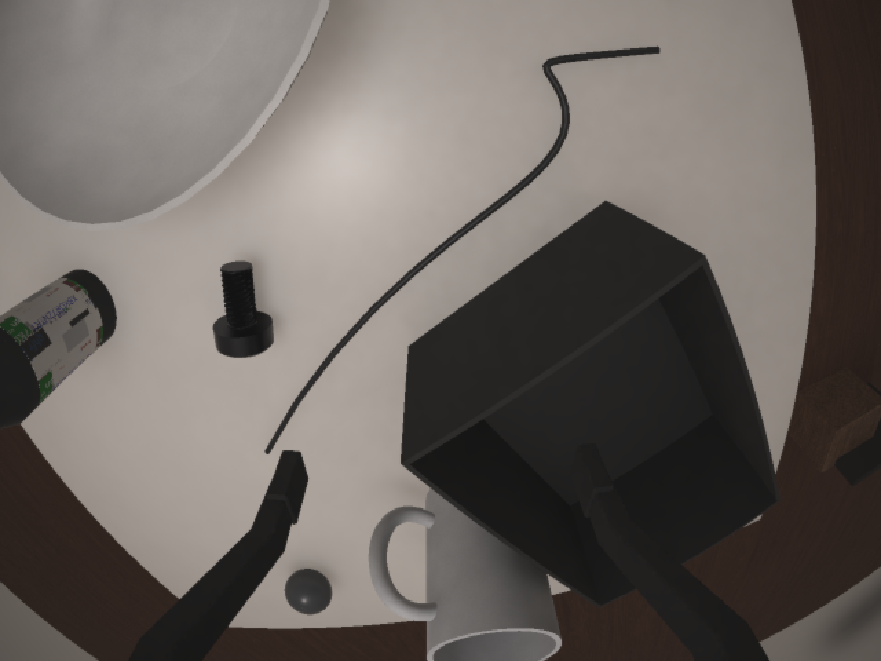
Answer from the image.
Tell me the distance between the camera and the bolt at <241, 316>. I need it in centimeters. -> 19.2 centimeters
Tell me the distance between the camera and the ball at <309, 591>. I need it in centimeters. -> 29.0 centimeters
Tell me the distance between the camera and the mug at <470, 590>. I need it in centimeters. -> 18.9 centimeters
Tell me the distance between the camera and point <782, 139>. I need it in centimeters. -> 17.4 centimeters
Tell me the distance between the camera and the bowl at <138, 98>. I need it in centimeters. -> 15.5 centimeters
